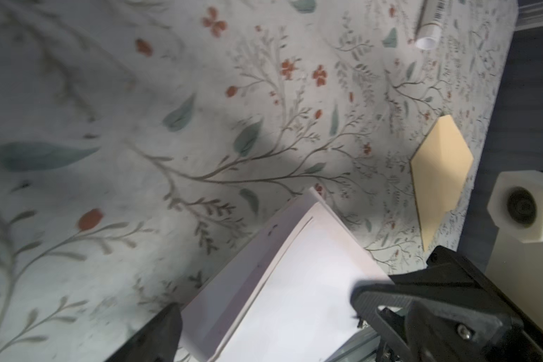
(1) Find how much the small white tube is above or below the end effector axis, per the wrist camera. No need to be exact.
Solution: Up by 6 inches
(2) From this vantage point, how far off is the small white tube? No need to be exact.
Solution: 11 inches
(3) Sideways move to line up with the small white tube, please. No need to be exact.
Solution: Right by 7 inches
